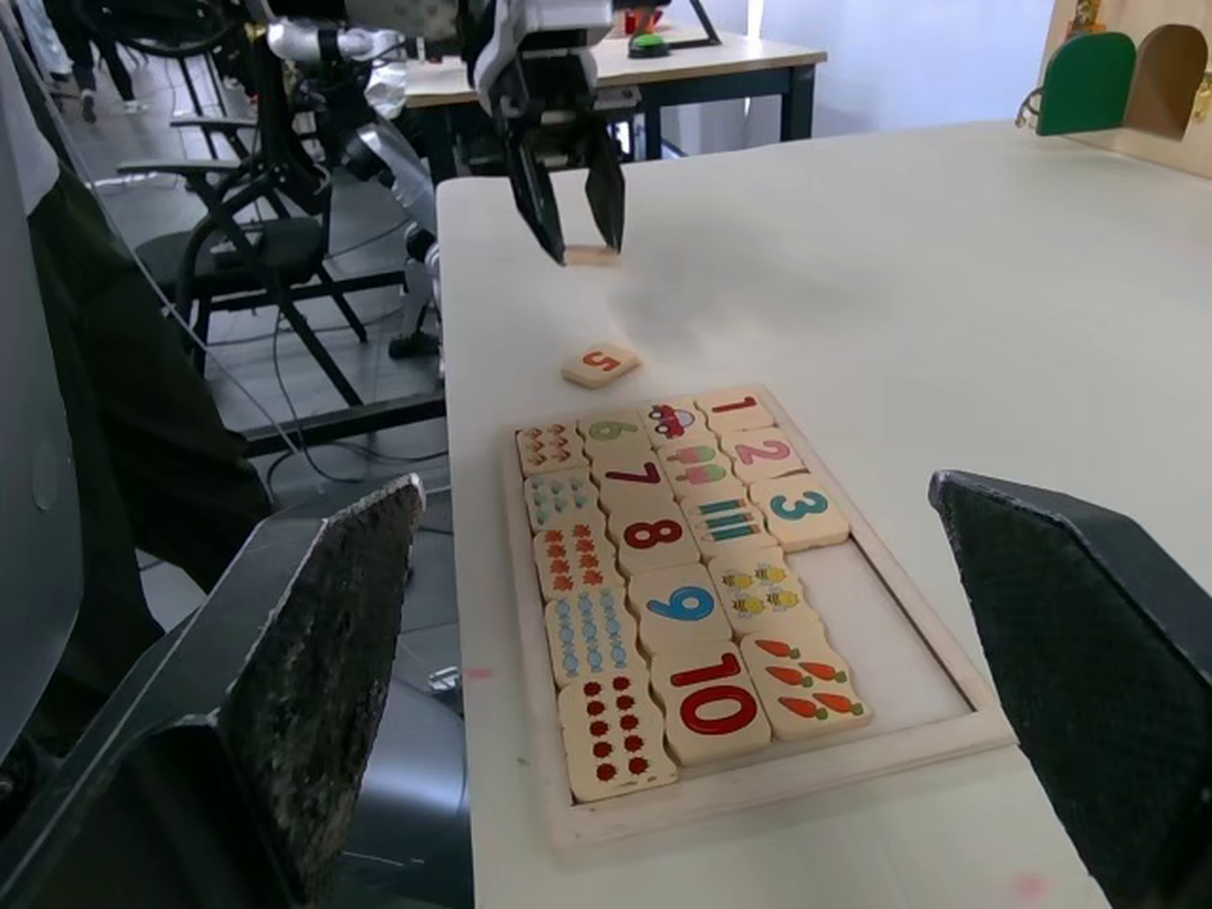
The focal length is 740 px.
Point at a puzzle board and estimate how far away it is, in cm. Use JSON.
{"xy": [716, 576], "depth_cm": 25.1}
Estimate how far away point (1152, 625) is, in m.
0.062
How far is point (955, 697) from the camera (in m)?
0.208
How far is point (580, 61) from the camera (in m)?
0.365
